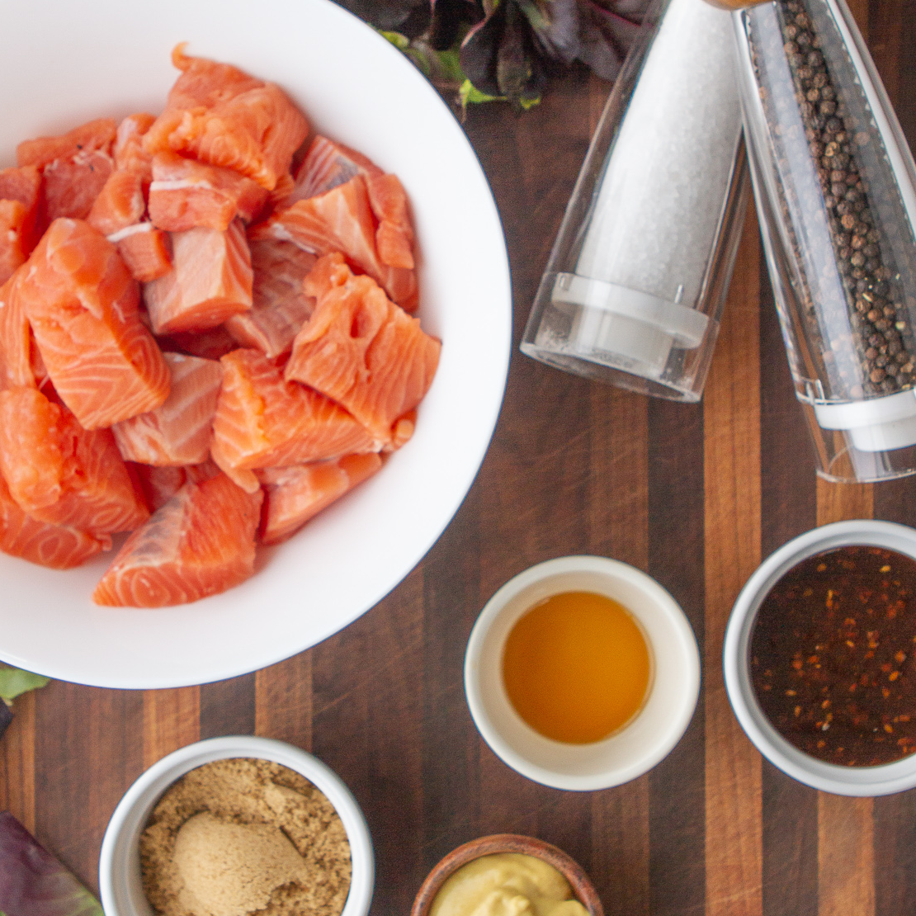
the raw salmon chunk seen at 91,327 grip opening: 4.0 cm.
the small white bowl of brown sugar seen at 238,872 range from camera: 44.0 cm.
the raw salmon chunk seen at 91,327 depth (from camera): 40.3 cm.
